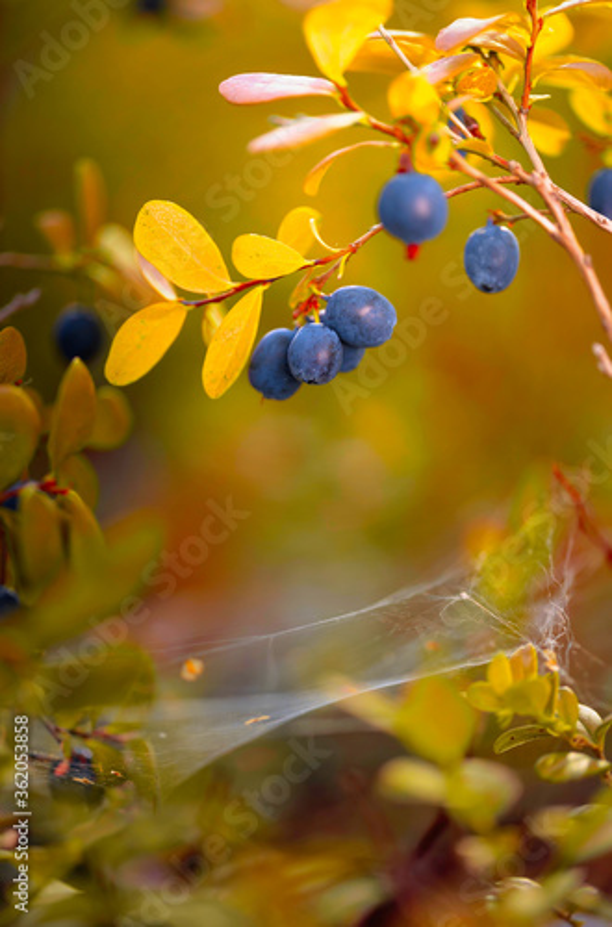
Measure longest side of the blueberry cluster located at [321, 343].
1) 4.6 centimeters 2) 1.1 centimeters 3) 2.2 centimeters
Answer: 3)
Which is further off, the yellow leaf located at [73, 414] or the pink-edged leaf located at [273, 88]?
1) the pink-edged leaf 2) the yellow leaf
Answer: 2)
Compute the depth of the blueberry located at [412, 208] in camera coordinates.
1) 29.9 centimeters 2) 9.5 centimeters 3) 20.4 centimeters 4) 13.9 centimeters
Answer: 4)
